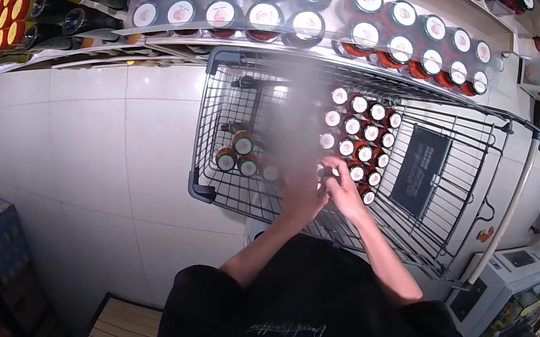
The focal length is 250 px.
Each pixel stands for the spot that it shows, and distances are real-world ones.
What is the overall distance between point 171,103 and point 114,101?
1.421ft

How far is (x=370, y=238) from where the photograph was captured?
0.412 meters

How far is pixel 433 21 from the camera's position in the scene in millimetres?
337

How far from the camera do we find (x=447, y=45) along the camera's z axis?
13.90 inches

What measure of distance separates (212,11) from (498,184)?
7.156 feet

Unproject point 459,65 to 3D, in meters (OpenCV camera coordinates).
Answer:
(0.374, -0.213, 0.355)

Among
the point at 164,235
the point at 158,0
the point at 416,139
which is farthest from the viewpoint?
the point at 164,235

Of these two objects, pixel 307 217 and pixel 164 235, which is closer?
pixel 307 217

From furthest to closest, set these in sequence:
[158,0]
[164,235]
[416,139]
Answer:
[164,235]
[416,139]
[158,0]

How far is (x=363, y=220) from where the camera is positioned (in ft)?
1.399

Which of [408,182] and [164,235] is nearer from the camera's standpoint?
[408,182]

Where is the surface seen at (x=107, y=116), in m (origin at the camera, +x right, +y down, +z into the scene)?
(-1.089, -0.347, 1.363)

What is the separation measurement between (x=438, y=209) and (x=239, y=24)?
27.11 inches

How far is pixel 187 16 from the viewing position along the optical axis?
0.349 meters

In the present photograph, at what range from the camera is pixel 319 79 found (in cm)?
80.3

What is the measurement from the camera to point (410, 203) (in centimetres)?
69.1

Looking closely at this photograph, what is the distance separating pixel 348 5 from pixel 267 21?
6.32 inches

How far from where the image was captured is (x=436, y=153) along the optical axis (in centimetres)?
61.3

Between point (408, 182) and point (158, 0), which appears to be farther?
point (408, 182)

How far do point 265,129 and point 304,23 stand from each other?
3.305ft

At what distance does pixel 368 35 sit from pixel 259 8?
0.626ft

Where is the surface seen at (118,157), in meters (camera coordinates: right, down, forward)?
(-1.033, -0.076, 1.444)

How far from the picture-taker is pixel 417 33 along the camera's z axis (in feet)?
1.144
